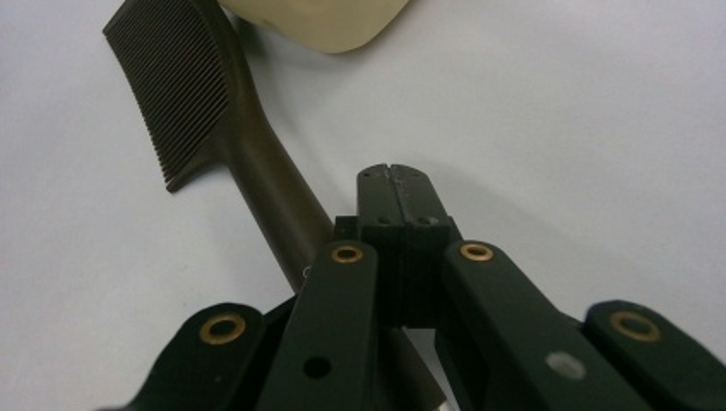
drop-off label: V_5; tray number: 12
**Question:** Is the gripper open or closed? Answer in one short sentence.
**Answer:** The gripper is closed.

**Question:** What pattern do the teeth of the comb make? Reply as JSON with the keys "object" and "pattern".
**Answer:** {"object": "comb", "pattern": "fine parallel lines"}

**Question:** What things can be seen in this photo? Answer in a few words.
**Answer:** A dark comb, part of a beige object, and a black gripper on a white surface

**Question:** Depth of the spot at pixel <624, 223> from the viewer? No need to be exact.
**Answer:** 10 cm

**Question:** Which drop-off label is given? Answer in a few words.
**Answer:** V_5

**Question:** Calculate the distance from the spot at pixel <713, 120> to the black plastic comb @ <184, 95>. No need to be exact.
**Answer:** 17 cm

